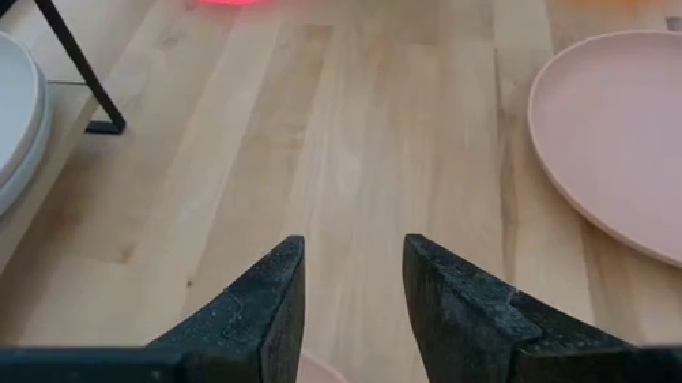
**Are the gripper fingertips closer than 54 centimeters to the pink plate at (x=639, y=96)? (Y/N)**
Y

